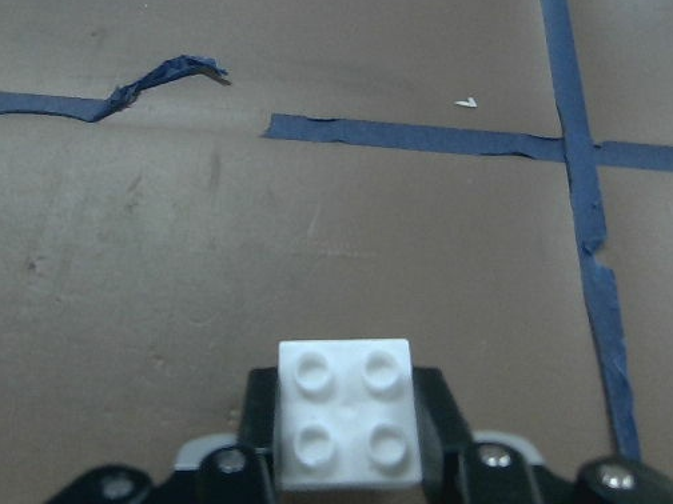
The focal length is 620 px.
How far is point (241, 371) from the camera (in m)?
0.17
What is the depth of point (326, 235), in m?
0.19
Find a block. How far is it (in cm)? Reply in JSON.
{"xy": [345, 414], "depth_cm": 13.9}
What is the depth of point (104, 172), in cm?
20.2
